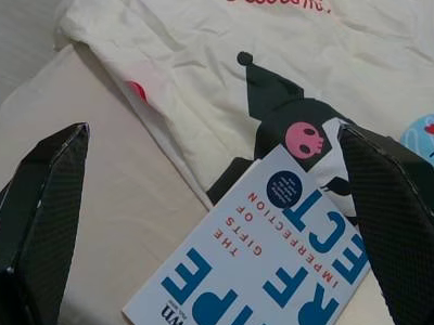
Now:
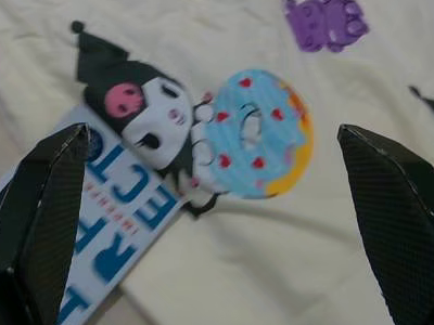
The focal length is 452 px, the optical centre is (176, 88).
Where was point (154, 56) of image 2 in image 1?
[326, 94]
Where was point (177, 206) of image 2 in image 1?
hidden
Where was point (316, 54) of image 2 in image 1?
out of view
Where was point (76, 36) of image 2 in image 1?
[244, 68]
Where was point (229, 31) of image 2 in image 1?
[398, 71]
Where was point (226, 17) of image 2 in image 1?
[391, 55]
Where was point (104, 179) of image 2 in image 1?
[302, 226]
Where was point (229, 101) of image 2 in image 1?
[416, 147]
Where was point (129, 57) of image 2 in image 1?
[305, 94]
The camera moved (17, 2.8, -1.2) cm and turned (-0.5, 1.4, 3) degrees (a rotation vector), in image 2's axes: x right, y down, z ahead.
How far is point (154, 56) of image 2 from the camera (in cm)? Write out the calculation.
Match in image 1: (326, 94)
Lens distortion: small
Without the rotation = (326, 94) rotated by (0.5, -1.4, -3) degrees = (314, 83)
Parallax in x = 314 − 154 = 160 px
Pixels from centre = 314 − 176 = 138 px
Depth = (focal length × move right − pixels from centre × move ahead) / parallax = (452 × 17 − 138 × (-1.2)) / 160 = (7684 − (-165.6)) / 160 = 7849.6 / 160 = 49.1 cm
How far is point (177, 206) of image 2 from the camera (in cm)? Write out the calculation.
Match in image 1: hidden, so can't triangulate
Estimated depth ≈ 41.5 cm
